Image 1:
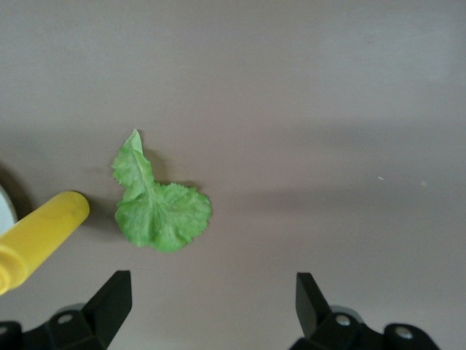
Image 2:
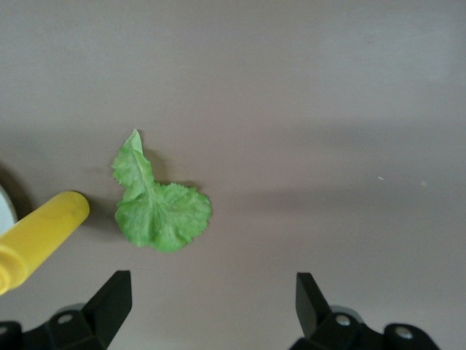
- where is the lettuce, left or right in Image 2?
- left
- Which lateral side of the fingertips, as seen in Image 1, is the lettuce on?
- left
